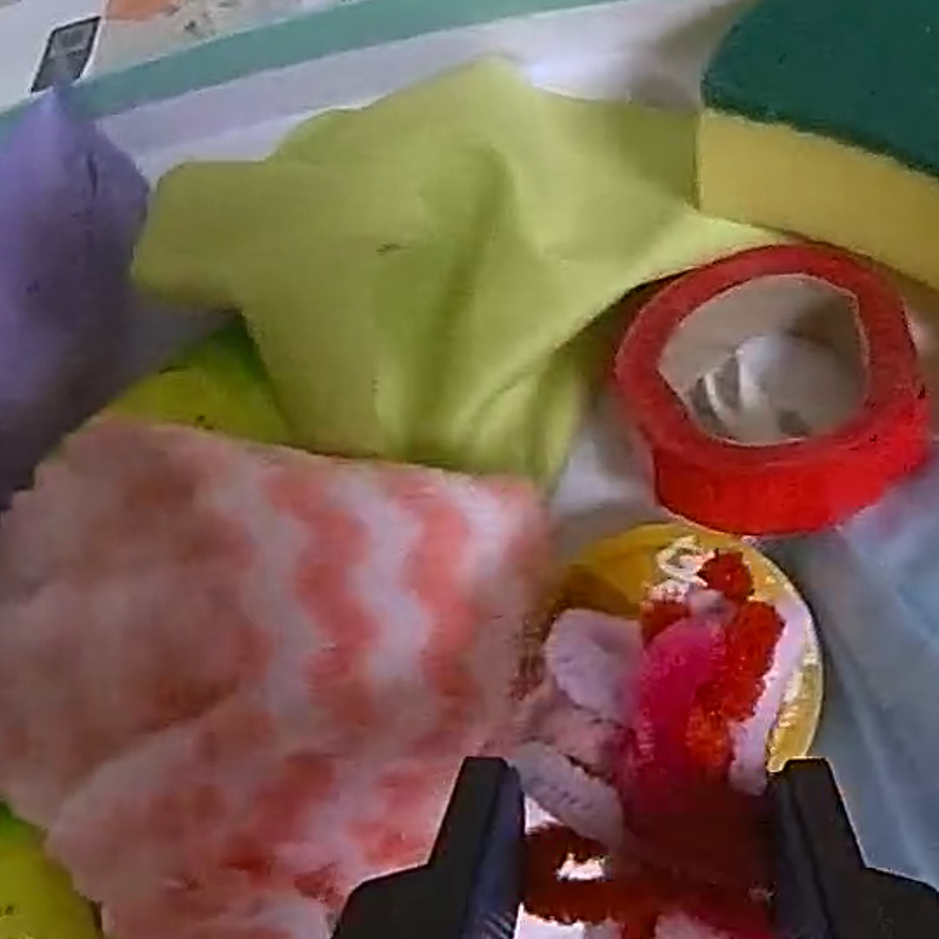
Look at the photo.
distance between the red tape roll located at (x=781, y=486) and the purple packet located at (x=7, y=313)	15.2 cm
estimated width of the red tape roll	4.8 cm
